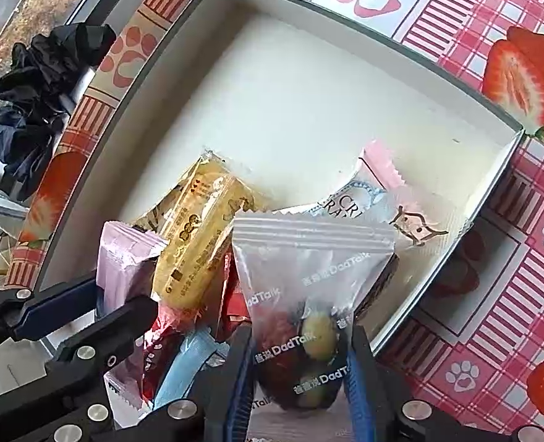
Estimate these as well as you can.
Operator: what depth is point (120, 52) at
Robot: 225 mm
Operator: Is point (230, 261) in front of point (384, 388), as seen from the camera?
Robot: nope
Operator: Point (18, 161) or point (185, 39): which one is nearer the camera?
Robot: point (185, 39)
Operator: I'm wondering how far point (528, 313) is from point (462, 198).
Robot: 72 mm
Operator: Length of the straight line joining point (18, 161) and point (230, 261)?
Robot: 837 mm
Operator: Checking: how far is point (528, 313) from my camera right now?
Robot: 163 mm
Operator: What's the distance from my viewpoint to point (462, 198)?
Robot: 180 mm
Operator: Roughly how far is point (120, 52) from point (185, 39) in the actual scene?
Robot: 46 mm
